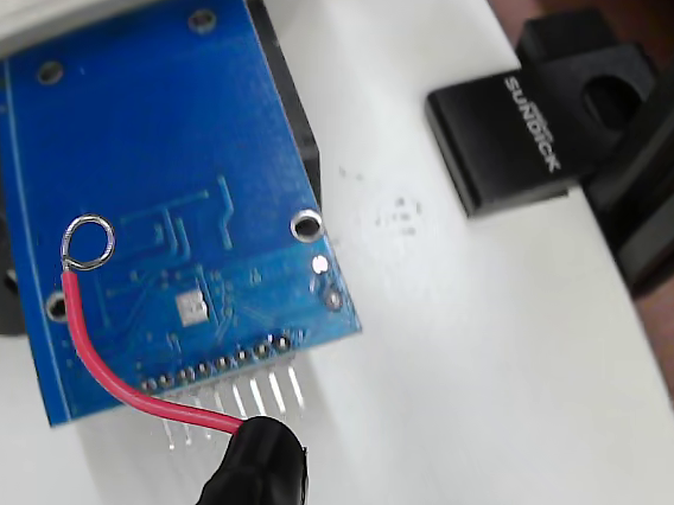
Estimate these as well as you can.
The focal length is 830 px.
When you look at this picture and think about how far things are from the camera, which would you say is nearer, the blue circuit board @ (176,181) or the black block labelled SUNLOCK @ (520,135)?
The blue circuit board
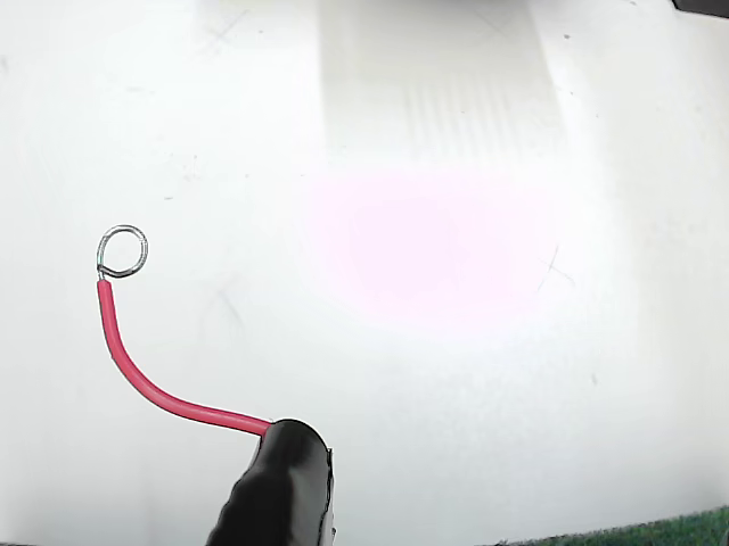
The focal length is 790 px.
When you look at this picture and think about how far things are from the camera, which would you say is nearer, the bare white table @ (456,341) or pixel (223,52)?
The bare white table @ (456,341)
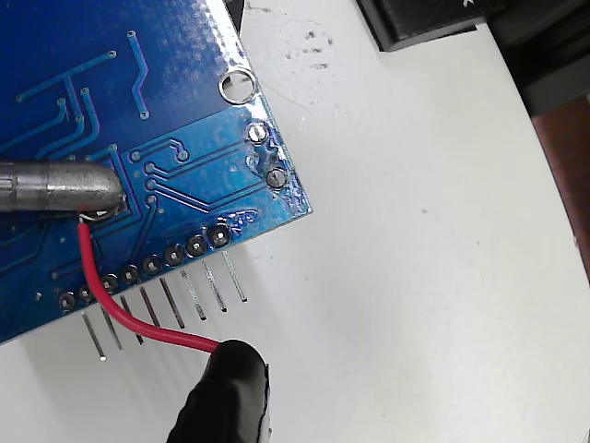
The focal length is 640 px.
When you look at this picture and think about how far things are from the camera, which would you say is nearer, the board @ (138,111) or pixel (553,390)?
The board @ (138,111)
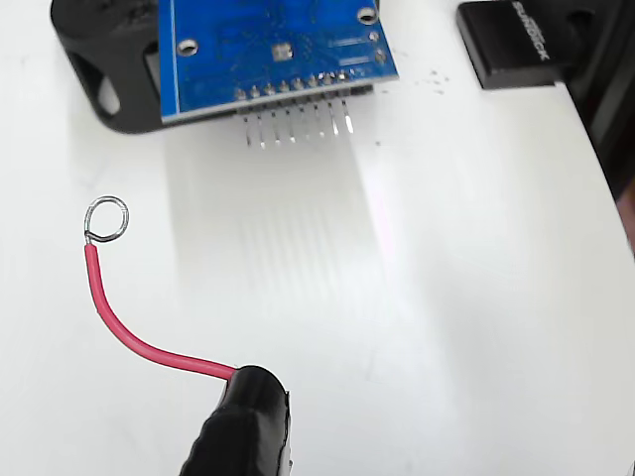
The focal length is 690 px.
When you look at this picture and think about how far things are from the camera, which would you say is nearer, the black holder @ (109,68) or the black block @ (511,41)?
The black holder
